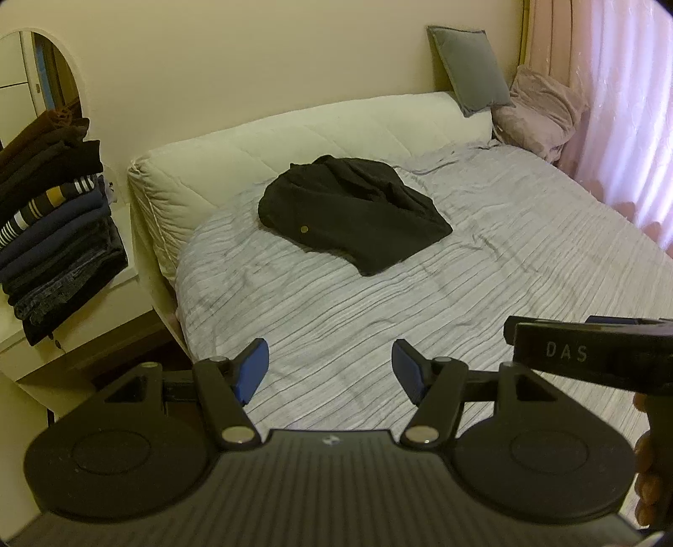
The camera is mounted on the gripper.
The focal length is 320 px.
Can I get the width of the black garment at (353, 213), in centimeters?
41.3
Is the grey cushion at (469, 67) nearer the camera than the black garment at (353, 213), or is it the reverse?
black garment
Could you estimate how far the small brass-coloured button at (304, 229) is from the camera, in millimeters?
681
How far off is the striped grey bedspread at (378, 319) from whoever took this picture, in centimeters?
60.3
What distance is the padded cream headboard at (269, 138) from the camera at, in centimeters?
86.0
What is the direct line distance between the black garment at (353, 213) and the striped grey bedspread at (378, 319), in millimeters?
244
